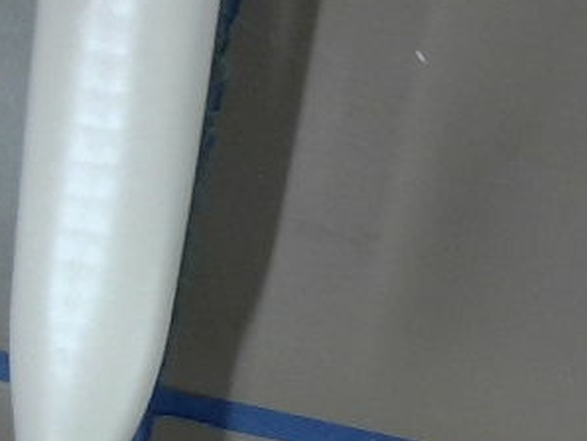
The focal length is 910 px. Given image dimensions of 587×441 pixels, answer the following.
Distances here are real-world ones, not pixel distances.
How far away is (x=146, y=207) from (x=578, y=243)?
0.417 ft

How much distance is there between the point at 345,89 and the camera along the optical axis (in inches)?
9.84

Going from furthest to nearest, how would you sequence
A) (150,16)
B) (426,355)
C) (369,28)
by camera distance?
(426,355)
(369,28)
(150,16)

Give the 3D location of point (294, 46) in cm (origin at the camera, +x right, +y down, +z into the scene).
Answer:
(0.0, -4.7, 24.8)

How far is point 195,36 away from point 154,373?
0.079 m

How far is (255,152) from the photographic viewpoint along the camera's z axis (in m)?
0.255

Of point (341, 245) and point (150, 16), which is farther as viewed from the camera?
point (341, 245)

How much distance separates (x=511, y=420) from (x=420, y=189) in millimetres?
78

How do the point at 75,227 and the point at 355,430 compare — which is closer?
the point at 75,227

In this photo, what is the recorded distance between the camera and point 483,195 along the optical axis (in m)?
0.256

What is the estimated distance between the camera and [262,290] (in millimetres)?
266

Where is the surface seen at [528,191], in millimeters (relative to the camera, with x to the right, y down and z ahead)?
(67, -8, 255)

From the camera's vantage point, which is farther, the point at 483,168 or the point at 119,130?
the point at 483,168

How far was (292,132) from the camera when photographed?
25.4cm

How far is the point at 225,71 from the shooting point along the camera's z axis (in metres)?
0.250

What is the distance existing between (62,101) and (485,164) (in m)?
0.118

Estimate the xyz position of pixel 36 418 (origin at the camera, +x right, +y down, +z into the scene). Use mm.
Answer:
(-59, 46, 212)

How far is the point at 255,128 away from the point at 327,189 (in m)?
0.027

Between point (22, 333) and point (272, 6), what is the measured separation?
0.348 feet

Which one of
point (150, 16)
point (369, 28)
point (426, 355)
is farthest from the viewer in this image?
point (426, 355)

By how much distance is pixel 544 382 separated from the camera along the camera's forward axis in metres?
0.270

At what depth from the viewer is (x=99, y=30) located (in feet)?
0.636

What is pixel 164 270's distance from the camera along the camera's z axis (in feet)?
0.680
